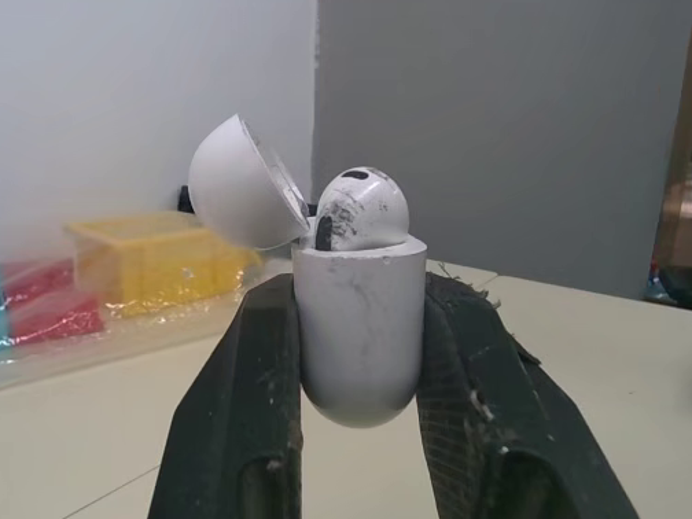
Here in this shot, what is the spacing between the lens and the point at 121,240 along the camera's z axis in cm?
49.8

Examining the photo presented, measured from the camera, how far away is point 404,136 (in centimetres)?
87.0

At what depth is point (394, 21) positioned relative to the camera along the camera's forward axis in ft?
2.769

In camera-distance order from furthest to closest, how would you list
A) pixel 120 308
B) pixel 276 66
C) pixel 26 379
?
pixel 276 66 > pixel 120 308 > pixel 26 379

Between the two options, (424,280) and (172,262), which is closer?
(424,280)

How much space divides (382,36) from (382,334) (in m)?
0.866

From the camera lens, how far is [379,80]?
0.872 metres

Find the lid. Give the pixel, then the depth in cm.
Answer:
[238,183], 7.7 cm

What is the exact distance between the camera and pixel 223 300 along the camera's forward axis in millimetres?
545

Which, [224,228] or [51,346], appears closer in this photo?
[224,228]

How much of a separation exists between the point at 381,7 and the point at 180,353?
662mm

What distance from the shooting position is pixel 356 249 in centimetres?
7.8

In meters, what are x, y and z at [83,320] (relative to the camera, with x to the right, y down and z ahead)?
(-0.232, 0.054, 0.459)

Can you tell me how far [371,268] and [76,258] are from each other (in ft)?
1.696

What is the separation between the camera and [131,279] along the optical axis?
49.9cm

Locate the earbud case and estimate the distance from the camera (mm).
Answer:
(356, 327), 76 mm

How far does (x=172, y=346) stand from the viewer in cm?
45.9

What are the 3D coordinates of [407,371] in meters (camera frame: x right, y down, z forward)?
(0.009, 0.016, 0.080)
